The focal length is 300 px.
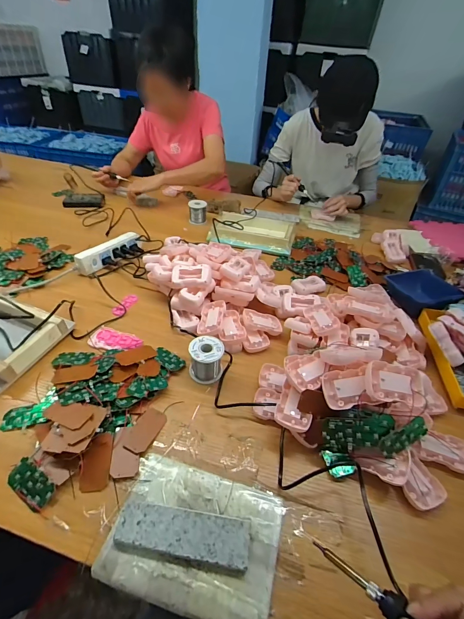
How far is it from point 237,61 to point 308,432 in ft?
7.764

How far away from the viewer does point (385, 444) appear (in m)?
0.427

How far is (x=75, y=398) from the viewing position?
481 mm

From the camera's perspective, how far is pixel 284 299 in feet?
2.282

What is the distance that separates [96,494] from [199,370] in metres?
0.238

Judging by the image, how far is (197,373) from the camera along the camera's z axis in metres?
0.564

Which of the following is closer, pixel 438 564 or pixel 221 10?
pixel 438 564

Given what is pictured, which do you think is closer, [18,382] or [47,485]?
[47,485]

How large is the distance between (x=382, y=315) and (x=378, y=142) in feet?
2.551

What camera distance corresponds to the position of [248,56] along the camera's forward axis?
76.28 inches

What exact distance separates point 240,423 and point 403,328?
1.282 ft

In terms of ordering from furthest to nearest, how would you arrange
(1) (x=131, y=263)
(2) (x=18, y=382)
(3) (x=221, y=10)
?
(3) (x=221, y=10) → (1) (x=131, y=263) → (2) (x=18, y=382)

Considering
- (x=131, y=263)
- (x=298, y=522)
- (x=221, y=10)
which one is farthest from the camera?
(x=221, y=10)

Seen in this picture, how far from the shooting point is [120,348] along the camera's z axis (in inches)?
23.53

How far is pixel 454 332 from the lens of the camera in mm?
579

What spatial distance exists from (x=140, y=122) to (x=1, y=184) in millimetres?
597

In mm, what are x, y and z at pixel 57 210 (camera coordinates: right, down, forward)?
(-584, -329, 1012)

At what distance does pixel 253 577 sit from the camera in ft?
1.152

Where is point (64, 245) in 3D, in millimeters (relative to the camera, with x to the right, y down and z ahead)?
(-478, -183, 865)

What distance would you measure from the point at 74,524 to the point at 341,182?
125.7 cm

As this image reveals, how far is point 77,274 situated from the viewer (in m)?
0.770

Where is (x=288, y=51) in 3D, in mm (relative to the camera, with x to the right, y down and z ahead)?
(400, -1821, 2138)

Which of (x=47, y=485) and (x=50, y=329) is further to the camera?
(x=50, y=329)
